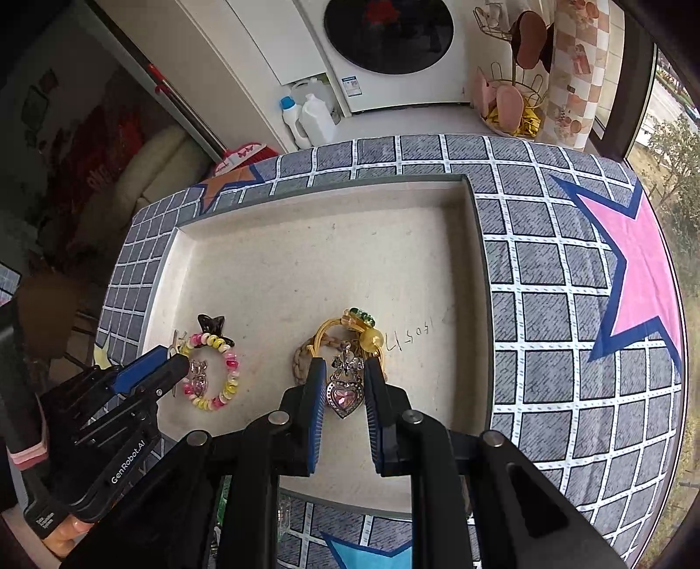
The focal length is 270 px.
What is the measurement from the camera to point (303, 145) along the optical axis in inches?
44.19

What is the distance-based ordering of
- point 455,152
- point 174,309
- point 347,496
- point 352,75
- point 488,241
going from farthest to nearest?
point 352,75 → point 174,309 → point 455,152 → point 488,241 → point 347,496

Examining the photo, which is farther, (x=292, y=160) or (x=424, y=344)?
(x=292, y=160)

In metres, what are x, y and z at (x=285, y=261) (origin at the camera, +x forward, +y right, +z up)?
(0.219, -0.047, 0.032)

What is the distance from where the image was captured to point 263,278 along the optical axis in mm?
221

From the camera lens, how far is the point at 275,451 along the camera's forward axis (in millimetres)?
67

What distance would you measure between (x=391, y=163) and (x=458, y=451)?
9.06 inches

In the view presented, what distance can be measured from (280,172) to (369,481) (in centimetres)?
29.4

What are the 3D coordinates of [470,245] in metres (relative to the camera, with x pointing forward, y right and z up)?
(0.168, 0.088, 0.037)

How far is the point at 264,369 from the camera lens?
191 mm

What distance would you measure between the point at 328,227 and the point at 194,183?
1.23 metres

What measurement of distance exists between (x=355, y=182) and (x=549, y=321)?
0.17 metres

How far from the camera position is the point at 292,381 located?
18.2 centimetres

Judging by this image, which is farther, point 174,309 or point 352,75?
point 352,75

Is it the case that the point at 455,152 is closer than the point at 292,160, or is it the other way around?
the point at 455,152

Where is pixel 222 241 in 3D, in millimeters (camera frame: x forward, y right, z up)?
(259, -126, 61)

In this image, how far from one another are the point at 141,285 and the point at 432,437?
1.285 feet

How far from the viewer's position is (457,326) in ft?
0.52

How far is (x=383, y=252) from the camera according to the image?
0.19 metres

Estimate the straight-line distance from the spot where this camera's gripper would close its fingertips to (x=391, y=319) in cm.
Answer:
5.9

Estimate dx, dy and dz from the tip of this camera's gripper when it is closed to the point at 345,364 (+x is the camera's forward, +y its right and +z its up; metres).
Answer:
(0.028, 0.001, -0.002)

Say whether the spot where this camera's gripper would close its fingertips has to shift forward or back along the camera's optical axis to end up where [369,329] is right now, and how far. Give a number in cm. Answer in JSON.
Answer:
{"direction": "forward", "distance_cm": 2.6}

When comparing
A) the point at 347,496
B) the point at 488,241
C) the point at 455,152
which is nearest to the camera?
the point at 347,496

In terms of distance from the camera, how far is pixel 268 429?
0.07 meters

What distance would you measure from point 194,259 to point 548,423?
13.91 inches

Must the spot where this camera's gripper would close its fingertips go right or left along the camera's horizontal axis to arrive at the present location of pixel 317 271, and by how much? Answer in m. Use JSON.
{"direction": "left", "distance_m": 0.020}

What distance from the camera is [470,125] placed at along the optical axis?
0.90 metres
